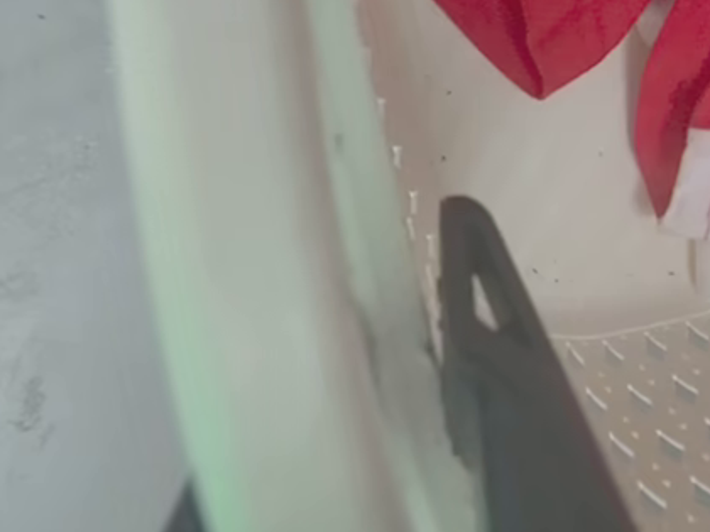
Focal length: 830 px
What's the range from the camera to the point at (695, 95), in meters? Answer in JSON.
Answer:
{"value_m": 0.204}
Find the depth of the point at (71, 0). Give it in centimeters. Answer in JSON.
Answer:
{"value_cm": 22.6}
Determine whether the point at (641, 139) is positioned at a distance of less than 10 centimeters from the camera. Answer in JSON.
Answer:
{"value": false}
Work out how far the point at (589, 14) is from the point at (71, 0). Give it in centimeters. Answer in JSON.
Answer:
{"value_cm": 13.8}
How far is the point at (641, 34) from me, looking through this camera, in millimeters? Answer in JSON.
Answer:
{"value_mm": 217}
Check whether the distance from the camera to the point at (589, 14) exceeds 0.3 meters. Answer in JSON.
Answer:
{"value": false}
